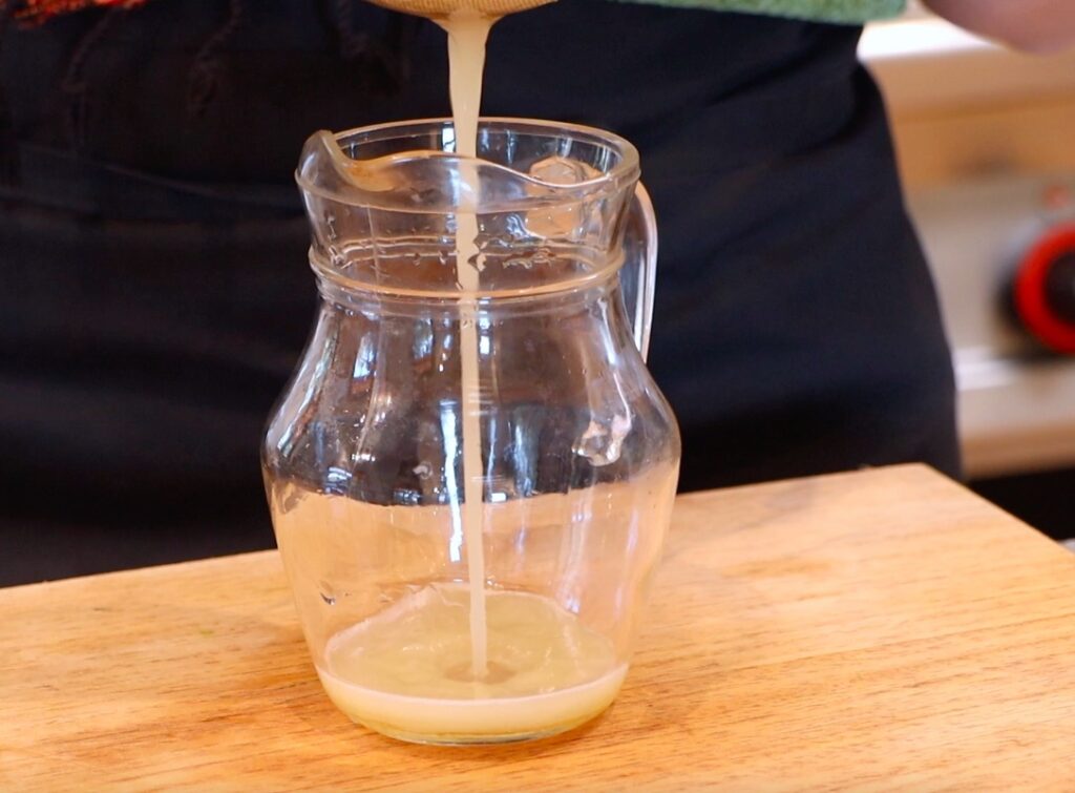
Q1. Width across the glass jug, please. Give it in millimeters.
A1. Maybe 113 mm.

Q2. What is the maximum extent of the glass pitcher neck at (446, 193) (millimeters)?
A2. close to 88 mm

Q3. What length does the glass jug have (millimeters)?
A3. Somewhere around 173 mm.

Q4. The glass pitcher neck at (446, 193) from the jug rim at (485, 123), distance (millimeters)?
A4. About 59 mm apart.

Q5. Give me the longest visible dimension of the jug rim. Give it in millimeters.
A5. Around 94 mm long.

